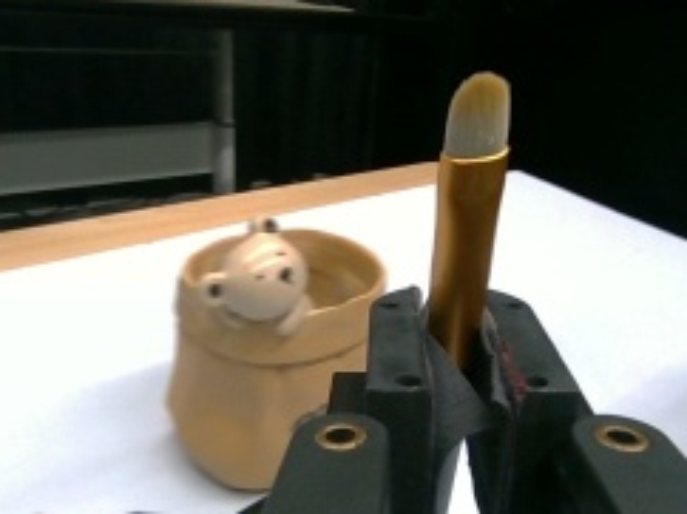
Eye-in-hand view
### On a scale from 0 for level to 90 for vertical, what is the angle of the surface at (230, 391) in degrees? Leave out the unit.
83

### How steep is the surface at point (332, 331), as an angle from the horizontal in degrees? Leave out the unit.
81

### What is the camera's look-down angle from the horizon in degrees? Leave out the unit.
26

